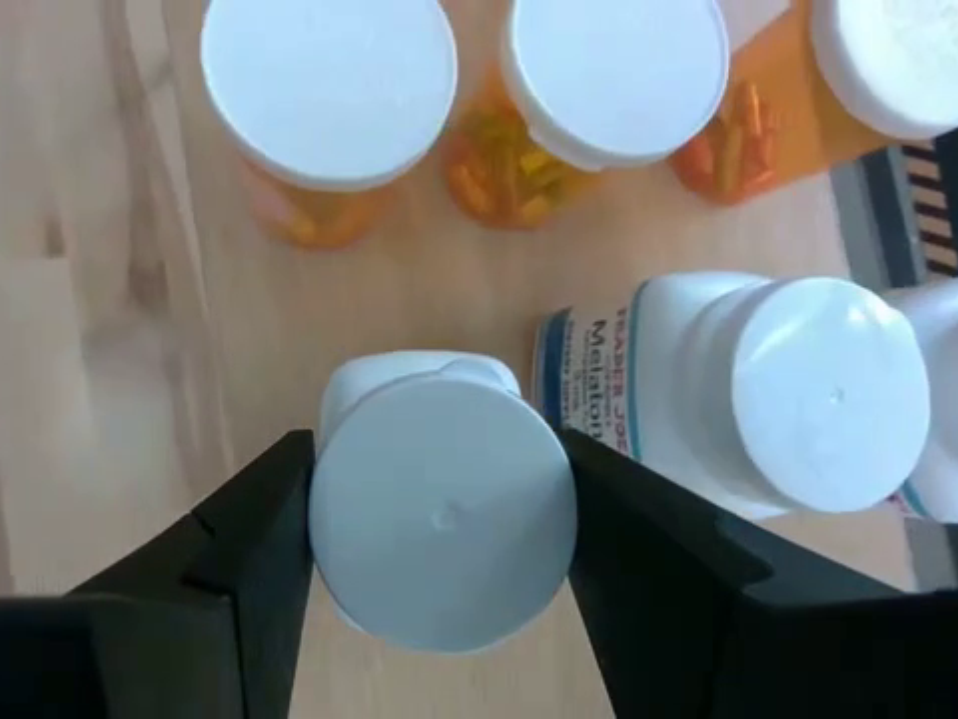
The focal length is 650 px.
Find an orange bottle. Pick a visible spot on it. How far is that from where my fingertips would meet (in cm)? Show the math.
Where the fingertips would meet: at (452, 471), depth: about 10.9 cm
Orange bottle: at (328, 70), depth: about 11.4 cm
Forward = object depth - fingertip depth = 11.4 - 10.9 = 0.5 cm
Right of the fingertips: about -2.1 cm
Down from the fingertips: about -6.9 cm
Total distance = sqrt(forward^2 + right^2 + down^2) = sqrt(0.5^2 + (-2.1)^2 + (-6.9)^2) = 7.2 cm
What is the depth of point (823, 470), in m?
0.102
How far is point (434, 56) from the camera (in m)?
0.118
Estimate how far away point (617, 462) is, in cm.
9.3
